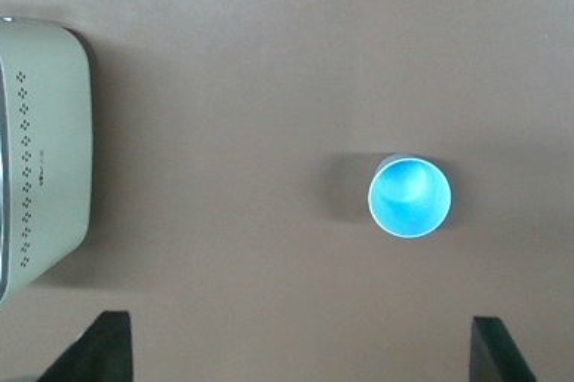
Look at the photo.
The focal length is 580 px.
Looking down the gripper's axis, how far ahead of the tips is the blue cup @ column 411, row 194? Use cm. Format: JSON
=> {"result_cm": 43.9}
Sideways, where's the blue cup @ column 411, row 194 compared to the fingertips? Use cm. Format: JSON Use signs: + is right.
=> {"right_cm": 8.6}
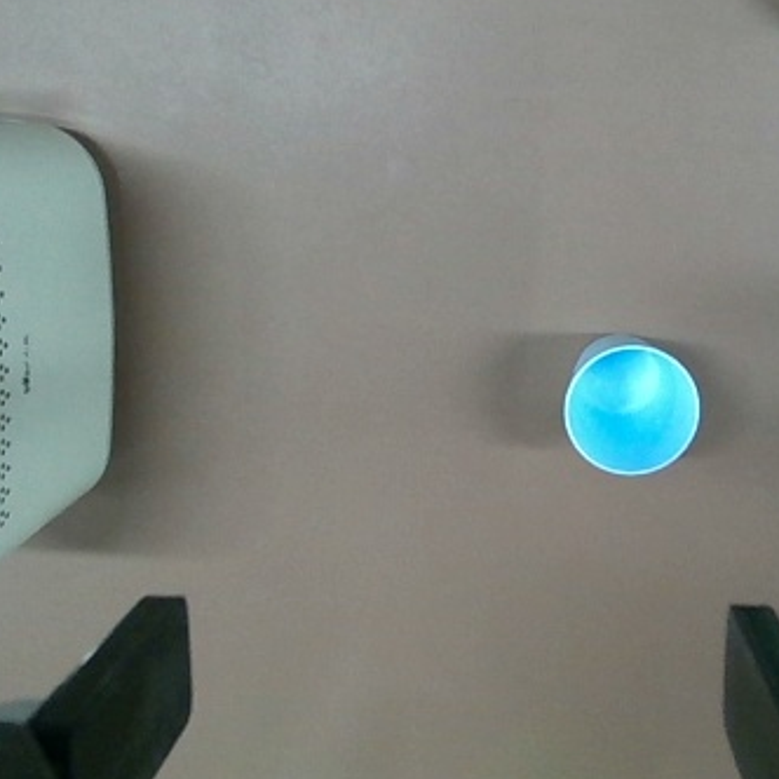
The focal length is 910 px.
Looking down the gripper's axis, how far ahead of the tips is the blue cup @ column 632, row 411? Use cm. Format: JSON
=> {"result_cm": 42.3}
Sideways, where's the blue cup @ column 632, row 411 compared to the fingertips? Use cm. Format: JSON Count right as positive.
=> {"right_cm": 8.4}
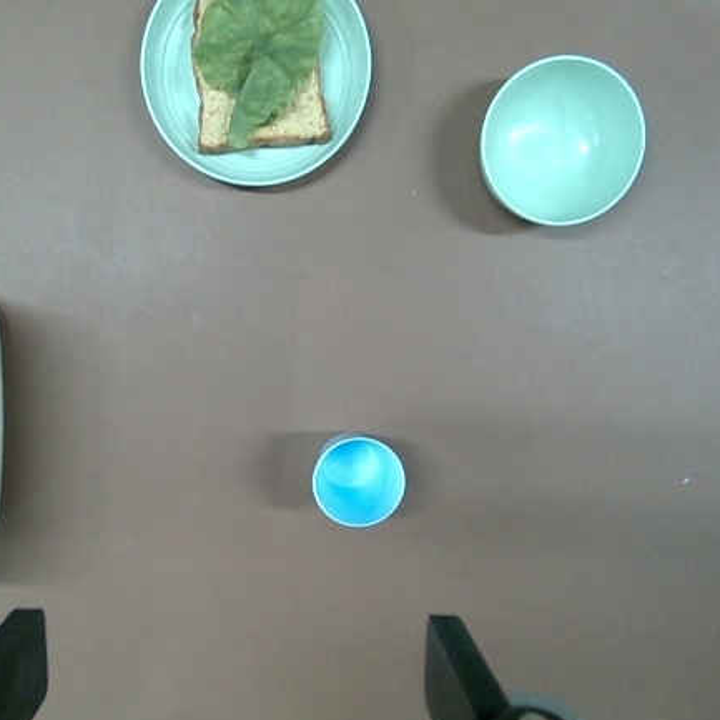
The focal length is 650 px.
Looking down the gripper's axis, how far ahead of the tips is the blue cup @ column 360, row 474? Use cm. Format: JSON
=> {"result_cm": 43.9}
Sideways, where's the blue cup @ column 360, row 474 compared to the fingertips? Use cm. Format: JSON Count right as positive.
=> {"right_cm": 8.6}
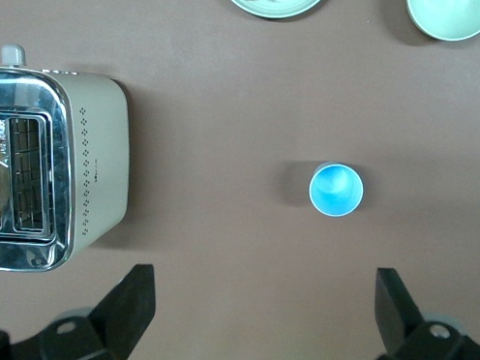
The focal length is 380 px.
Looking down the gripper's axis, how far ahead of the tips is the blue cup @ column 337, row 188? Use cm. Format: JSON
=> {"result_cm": 43.9}
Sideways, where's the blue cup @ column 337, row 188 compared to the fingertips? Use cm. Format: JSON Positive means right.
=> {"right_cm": 8.6}
